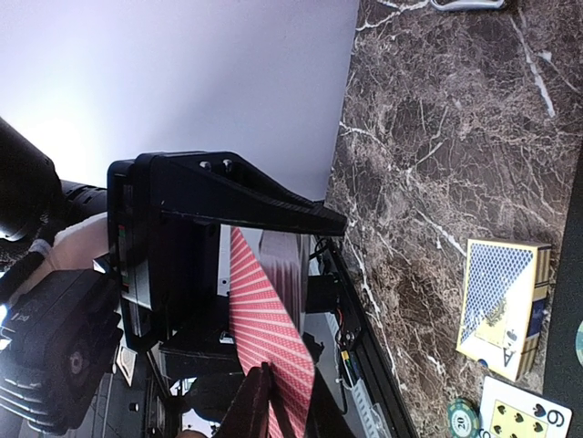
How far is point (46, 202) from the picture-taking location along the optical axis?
14.1 cm

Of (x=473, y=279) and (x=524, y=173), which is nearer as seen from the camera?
(x=524, y=173)

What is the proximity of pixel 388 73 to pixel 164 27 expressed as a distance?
35.1cm

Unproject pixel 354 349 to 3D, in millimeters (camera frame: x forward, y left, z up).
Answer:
(436, -108, -195)

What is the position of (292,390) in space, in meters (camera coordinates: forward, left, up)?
(0.074, -0.003, -0.045)

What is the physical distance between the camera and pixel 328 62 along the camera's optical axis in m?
0.490

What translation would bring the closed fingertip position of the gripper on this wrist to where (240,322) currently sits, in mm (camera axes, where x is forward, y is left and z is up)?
(34, 19, 8)

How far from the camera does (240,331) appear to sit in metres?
0.130

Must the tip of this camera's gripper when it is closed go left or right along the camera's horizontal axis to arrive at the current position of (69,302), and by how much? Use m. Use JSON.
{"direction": "left", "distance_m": 0.063}

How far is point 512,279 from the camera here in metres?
0.160

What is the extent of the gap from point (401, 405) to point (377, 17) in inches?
19.30

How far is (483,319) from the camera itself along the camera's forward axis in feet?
0.600

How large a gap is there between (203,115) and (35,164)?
40.4 cm

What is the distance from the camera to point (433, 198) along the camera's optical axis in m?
0.276

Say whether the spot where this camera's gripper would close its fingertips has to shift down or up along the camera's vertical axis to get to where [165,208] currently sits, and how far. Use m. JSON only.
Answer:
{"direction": "up", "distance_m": 0.056}

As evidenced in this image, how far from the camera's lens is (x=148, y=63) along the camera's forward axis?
43.7cm

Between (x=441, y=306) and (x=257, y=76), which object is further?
(x=257, y=76)

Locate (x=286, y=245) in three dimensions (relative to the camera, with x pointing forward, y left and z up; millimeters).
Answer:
(106, -1, -9)

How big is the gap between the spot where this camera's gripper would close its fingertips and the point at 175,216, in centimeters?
7.2

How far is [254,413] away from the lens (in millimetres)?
63

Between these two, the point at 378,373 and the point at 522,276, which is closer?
the point at 522,276

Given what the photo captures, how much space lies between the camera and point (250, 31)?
44.1cm

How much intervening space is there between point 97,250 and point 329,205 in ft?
1.548

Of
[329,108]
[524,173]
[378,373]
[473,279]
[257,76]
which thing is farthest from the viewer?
[329,108]

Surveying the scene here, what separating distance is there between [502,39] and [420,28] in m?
0.120

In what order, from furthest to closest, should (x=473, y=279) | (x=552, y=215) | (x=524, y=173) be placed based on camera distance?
1. (x=473, y=279)
2. (x=524, y=173)
3. (x=552, y=215)

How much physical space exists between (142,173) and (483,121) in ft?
0.784
